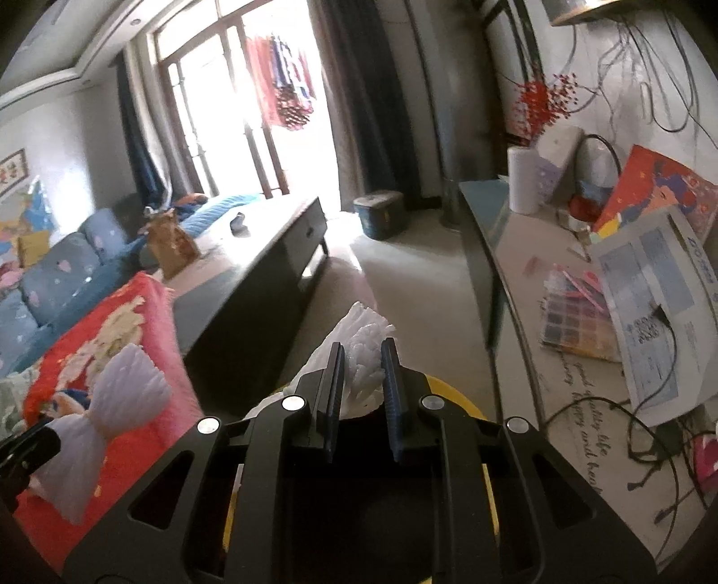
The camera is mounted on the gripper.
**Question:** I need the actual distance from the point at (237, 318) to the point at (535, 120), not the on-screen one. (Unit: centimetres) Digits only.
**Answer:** 106.2

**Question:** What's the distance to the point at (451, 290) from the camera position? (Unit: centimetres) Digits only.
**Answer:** 120.7

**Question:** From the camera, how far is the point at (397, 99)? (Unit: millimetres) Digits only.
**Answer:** 1541

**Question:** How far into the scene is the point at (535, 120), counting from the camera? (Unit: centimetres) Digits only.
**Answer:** 57.7

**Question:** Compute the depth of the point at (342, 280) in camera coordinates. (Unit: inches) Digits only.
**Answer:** 59.1

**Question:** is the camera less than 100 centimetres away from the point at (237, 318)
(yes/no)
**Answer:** Yes

